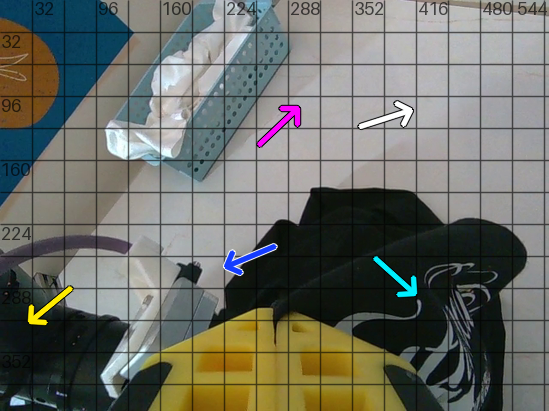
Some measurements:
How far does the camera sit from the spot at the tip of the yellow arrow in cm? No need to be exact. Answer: Close to 18 cm.
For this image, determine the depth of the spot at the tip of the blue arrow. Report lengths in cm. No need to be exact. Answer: Somewhere near 43 cm.
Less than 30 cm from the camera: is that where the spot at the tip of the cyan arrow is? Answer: yep
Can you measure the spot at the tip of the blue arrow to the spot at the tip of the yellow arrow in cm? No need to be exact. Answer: Around 27 cm, point to point.
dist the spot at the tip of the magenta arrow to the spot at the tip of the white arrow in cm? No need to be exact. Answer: approx 16 cm
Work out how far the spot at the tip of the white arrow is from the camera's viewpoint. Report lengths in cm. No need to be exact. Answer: It's 39 cm away.
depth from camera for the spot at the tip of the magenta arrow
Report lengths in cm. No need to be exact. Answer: It's 48 cm away.
